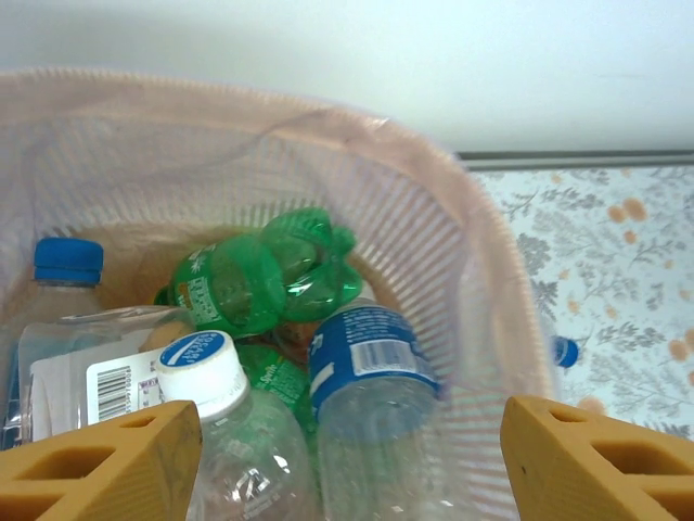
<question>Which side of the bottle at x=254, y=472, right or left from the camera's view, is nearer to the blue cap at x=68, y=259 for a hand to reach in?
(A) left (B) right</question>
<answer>A</answer>
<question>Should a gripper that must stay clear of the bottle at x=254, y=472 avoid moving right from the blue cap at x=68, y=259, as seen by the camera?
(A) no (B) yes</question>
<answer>B</answer>
